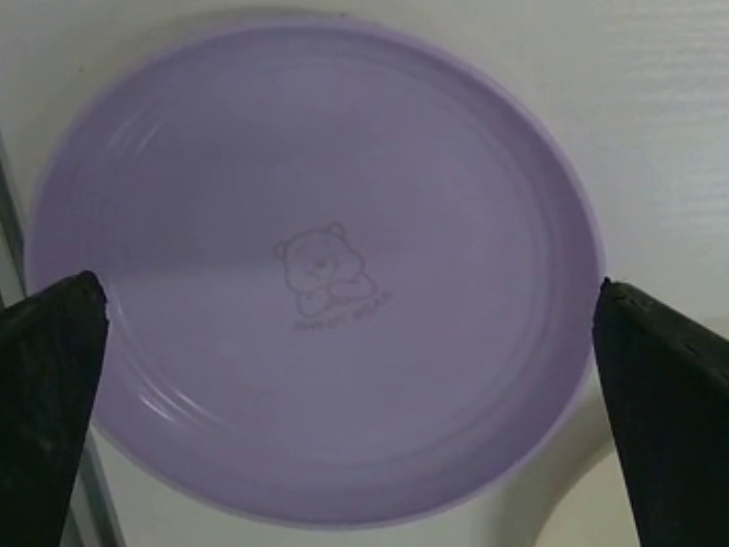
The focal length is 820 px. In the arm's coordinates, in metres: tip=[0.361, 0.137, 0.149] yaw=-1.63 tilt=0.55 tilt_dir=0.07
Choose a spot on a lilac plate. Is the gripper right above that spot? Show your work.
Lilac plate: at (339, 244)
Going straight down, the gripper lands at: (400, 129)
Error right in the picture ~ -0.022 m
Error up in the picture ~ -0.043 m
Picture right, in the arm's axes = (cos(yaw), sin(yaw)) = (cos(-1.63), sin(-1.63)) = (-0.059, -0.998)
Picture up, in the arm's axes = (-sin(yaw), cos(yaw)) = (0.998, -0.059)
Move = error right * picture right + error up * picture up = -0.022 * (-0.059, -0.998) + (-0.043) * (0.998, -0.059) = (-0.042, 0.024) m
Goal = tip + move = (0.361, 0.137) + (-0.042, 0.024) = (0.319, 0.161) m
Length of the move = sqrt((-0.042)**2 + 0.024**2) = 0.048 m
Lined up (within 0.02 m)? 0.048 >= 0.02, so no
